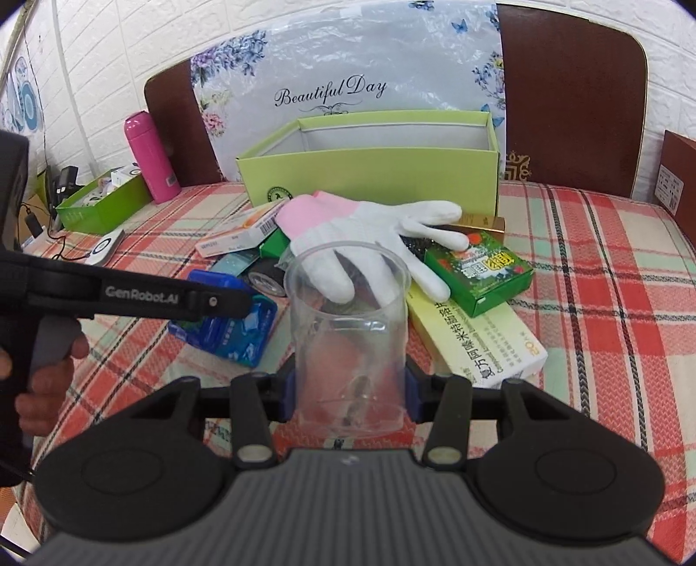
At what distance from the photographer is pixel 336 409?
11.4 centimetres

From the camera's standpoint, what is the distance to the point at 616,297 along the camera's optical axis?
0.211 meters

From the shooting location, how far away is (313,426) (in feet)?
0.373

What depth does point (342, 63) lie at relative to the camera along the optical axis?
36.5 cm

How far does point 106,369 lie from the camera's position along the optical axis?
0.800 feet

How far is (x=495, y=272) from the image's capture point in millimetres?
211

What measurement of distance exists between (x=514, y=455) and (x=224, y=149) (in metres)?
0.596

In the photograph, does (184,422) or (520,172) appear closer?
(184,422)

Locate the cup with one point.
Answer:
(348, 340)

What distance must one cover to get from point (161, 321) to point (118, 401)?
0.099 meters

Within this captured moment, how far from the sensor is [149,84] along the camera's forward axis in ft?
1.552

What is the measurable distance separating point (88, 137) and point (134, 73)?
1.125 ft

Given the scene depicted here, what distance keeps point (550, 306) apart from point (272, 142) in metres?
0.372

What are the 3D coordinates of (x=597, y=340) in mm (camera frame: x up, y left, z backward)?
(-45, -190, -190)

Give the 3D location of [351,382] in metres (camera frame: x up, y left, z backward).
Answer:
(-0.037, -0.001, -0.115)

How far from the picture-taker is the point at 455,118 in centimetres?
36.3

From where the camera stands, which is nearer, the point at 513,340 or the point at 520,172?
the point at 513,340

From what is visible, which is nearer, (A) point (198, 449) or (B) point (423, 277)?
(A) point (198, 449)
